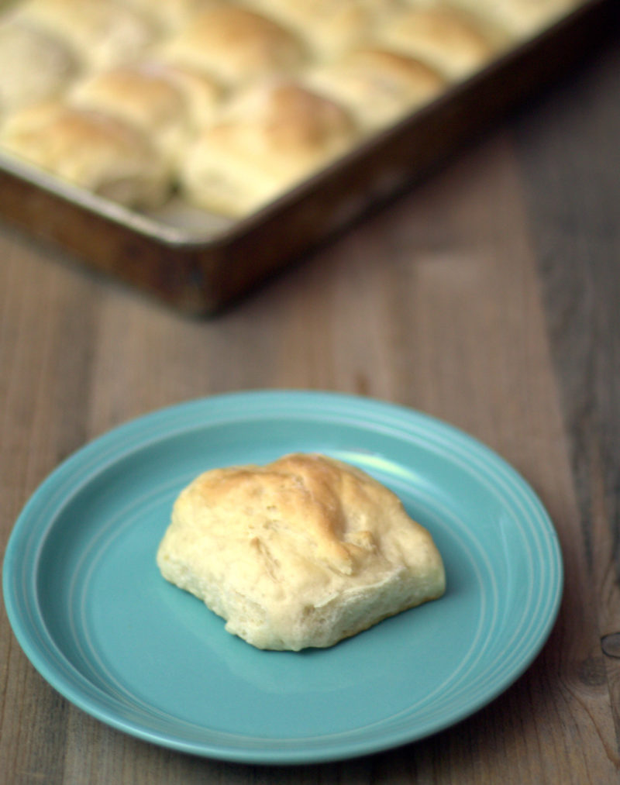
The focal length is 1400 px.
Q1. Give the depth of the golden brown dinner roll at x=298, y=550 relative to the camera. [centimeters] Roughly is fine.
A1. The golden brown dinner roll at x=298, y=550 sits about 42 cm away.

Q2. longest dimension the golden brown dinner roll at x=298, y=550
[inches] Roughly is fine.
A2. Somewhere around 3 in.

